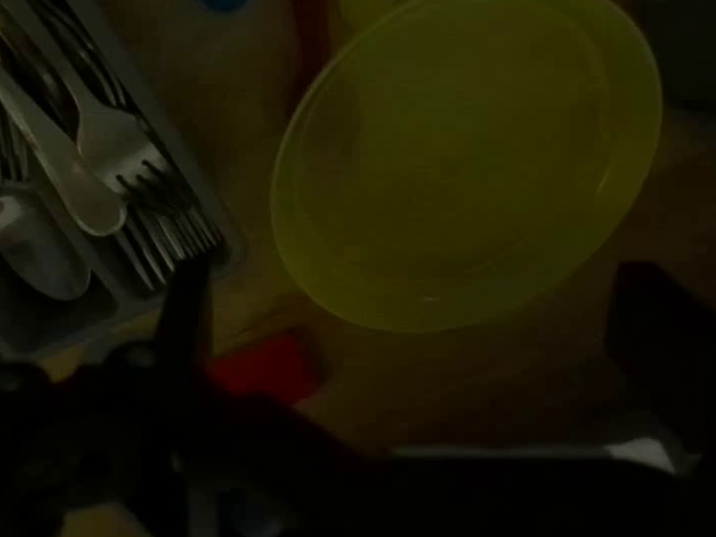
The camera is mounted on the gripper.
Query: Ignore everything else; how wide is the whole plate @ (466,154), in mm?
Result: 185 millimeters.
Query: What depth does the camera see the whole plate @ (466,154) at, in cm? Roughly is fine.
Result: 36 centimeters.
